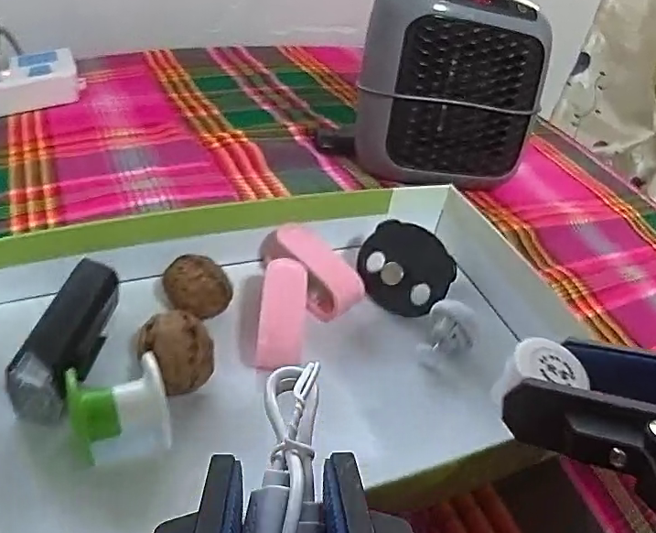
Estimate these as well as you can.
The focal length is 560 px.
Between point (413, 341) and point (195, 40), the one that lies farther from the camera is point (195, 40).
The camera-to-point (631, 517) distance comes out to 19.4 cm.
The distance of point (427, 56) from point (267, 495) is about 26.7 cm.
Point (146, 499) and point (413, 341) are 13.4 cm apart.
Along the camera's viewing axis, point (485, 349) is 25.2 cm out.
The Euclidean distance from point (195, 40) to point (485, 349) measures 47.0 cm.
